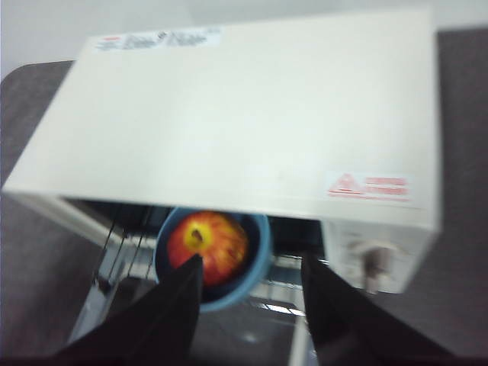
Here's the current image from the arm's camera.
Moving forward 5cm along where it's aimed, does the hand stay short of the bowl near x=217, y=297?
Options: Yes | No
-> Yes
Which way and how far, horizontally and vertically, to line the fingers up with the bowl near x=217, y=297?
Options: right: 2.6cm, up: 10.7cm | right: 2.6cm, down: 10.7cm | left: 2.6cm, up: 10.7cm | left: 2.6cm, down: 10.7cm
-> left: 2.6cm, down: 10.7cm
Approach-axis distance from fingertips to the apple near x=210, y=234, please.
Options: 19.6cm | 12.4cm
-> 12.4cm
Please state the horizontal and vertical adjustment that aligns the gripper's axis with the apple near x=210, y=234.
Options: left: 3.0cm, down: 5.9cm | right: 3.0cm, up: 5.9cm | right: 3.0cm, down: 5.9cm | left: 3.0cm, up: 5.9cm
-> left: 3.0cm, down: 5.9cm
